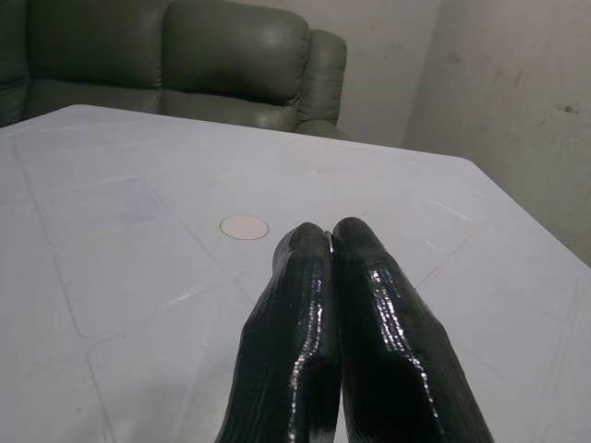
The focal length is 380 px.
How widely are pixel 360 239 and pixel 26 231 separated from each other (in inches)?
13.08

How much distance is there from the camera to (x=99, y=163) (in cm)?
46.3

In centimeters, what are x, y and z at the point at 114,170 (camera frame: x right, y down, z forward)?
(-21.6, -5.3, 45.1)

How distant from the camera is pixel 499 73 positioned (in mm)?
1106

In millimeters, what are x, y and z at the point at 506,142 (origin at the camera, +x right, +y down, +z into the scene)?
(576, -196, 1015)

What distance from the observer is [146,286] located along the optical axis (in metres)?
0.272

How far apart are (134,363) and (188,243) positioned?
13.3 cm

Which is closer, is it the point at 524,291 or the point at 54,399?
the point at 54,399

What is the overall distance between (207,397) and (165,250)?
0.149 m

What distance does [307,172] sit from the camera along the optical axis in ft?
1.808

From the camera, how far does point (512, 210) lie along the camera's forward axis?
51.2cm

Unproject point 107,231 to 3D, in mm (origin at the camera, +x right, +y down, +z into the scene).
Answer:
(-164, 15, 331)

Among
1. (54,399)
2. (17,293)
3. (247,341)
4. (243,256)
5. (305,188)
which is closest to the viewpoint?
(247,341)

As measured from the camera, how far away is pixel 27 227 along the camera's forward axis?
318 millimetres

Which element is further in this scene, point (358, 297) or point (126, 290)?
point (126, 290)

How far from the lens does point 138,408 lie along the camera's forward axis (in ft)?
0.618

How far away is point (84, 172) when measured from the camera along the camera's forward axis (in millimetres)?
437

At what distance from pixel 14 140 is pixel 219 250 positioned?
370mm

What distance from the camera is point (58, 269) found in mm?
276

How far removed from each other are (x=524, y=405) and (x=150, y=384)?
0.217 meters

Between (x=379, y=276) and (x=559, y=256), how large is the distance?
437 millimetres

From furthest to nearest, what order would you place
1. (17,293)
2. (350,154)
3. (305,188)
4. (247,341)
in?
(350,154) > (305,188) > (17,293) > (247,341)

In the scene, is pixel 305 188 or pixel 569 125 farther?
pixel 569 125
